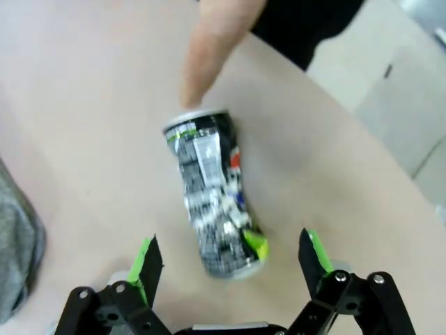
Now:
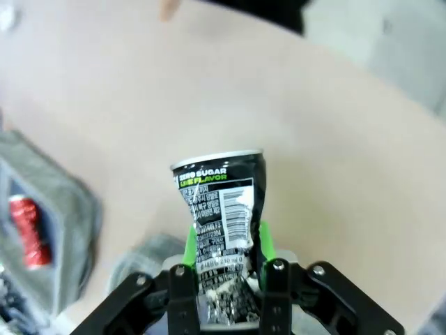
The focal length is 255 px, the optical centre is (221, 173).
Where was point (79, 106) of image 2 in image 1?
[38, 107]
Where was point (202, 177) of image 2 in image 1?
moved
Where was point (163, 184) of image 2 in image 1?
[120, 238]
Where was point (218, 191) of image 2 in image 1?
moved
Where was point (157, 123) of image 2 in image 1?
[125, 163]
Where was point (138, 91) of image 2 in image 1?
[110, 111]
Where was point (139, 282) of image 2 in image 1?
on the gripper
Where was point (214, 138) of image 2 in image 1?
hidden
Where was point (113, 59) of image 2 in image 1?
[90, 59]
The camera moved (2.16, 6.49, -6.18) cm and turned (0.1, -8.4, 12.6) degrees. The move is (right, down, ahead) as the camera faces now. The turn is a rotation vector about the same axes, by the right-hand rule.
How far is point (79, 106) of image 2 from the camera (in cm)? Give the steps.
In image 1: (38, 107)
Lens distortion: too large to triangulate
Estimated depth ≈ 31.8 cm
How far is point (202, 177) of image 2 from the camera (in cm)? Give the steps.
In image 1: it moved, so can't triangulate
Estimated depth ≈ 10.9 cm
